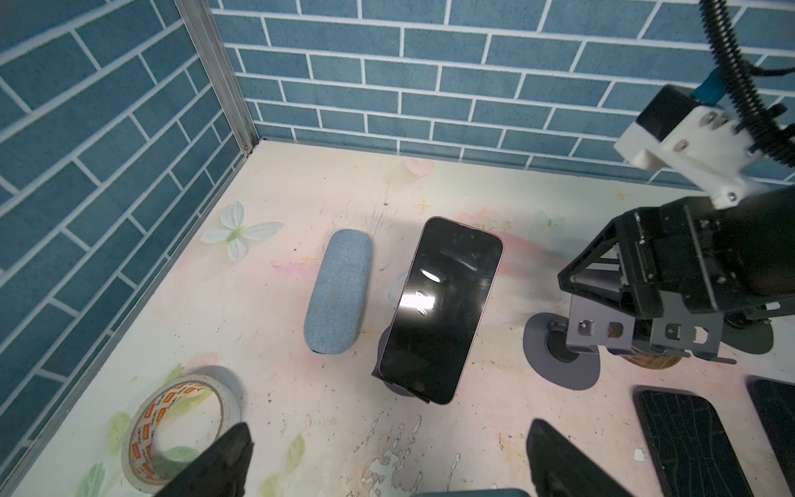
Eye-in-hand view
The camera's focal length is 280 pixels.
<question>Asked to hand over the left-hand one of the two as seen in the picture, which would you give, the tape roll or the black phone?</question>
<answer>the tape roll</answer>
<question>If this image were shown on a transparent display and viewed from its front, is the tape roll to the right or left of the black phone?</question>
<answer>left</answer>
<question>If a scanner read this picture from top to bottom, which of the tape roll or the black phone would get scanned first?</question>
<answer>the black phone</answer>
